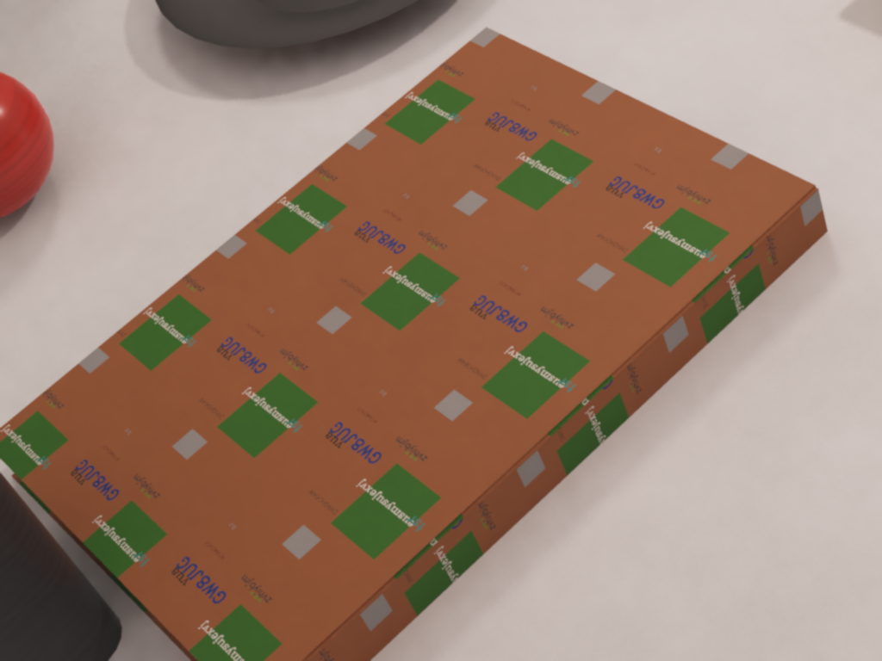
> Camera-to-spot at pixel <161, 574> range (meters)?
Approximately 0.528 meters
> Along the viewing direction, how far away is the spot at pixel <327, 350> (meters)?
Approximately 0.569 meters
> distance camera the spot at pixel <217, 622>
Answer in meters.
Approximately 0.509 meters
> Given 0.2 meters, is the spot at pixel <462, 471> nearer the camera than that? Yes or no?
No
